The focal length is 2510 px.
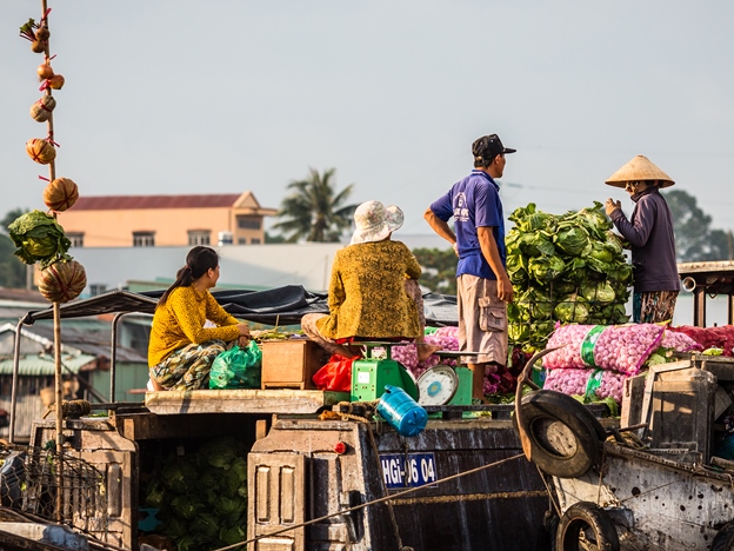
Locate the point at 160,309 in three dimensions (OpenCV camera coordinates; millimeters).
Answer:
(-1274, 207, 15491)

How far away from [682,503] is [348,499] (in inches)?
71.2

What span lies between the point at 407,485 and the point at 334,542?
1.98ft

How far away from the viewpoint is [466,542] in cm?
1456

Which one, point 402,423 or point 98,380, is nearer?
point 402,423

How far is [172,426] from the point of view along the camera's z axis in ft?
51.5

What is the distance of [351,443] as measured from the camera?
530 inches

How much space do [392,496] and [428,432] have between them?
46.5 inches

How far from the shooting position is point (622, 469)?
12.8 metres

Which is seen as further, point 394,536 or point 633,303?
point 633,303

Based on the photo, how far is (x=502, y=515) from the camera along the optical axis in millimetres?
15161

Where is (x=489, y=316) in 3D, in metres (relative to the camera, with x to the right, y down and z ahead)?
(0.81, 0.27, 16.60)

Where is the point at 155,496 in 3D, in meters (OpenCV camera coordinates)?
(-1.33, 1.39, 15.86)

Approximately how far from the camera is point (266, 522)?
45.6ft

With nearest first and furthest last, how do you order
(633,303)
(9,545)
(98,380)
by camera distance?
1. (9,545)
2. (633,303)
3. (98,380)

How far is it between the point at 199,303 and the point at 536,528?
253cm

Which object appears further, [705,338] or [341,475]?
[705,338]

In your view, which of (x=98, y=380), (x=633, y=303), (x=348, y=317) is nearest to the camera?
(x=348, y=317)

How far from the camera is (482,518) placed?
14.9 meters

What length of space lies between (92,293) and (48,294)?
6232cm

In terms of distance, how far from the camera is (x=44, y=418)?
56.9ft

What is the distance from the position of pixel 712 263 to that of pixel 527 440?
6.88m

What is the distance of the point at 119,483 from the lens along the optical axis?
15.0m
